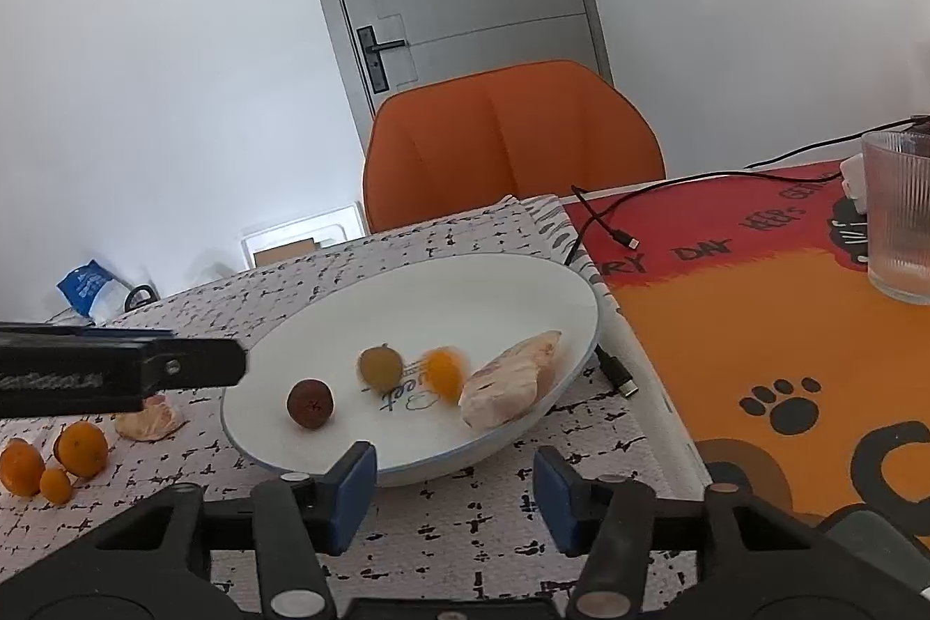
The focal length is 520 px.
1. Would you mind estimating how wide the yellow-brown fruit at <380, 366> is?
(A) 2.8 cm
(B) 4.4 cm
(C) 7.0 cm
(A)
